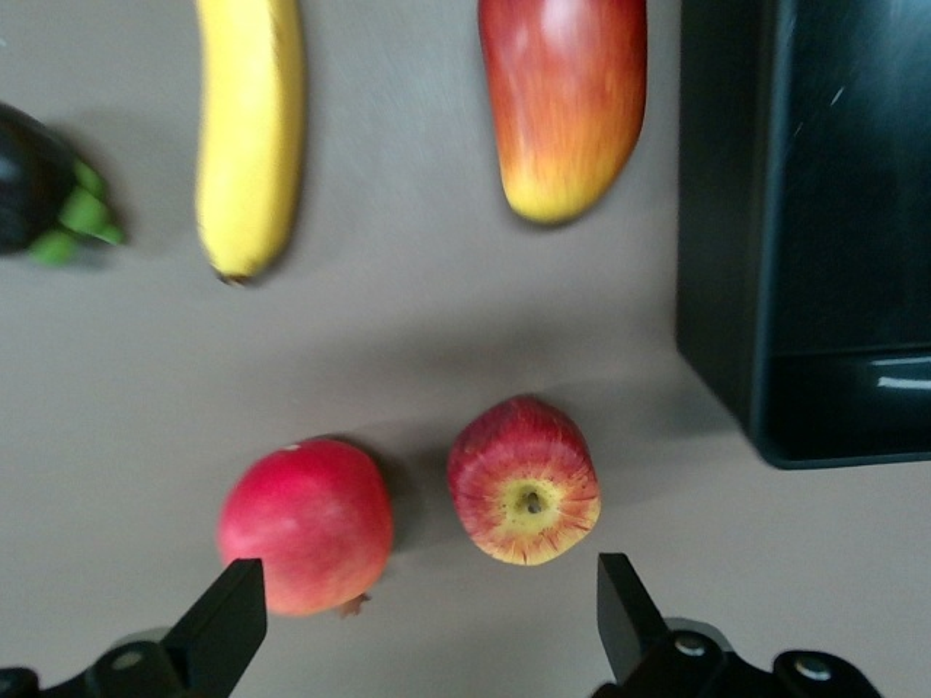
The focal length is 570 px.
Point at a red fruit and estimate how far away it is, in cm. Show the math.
Position in the image: (306, 527)
Edges: (221, 557), (391, 500)
Size in pixels = √((391 - 221)² + (557 - 500)²) = 179 px
Actual size ≈ 7.7 cm
Distance = focal length × actual size / size in pixels = 570 × 7.7 / 179 = 24.5 cm
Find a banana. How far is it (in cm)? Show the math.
Position in the image: (252, 131)
Edges: (200, 141), (304, 141)
Size in pixels = 304 - 200 = 104 px
Actual size ≈ 4.2 cm
Distance = focal length × actual size / size in pixels = 570 × 4.2 / 104 = 23.0 cm
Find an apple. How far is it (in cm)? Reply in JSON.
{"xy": [524, 482], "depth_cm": 23.5}
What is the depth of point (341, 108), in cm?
25.1
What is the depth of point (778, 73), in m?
0.159
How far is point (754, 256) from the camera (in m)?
0.178
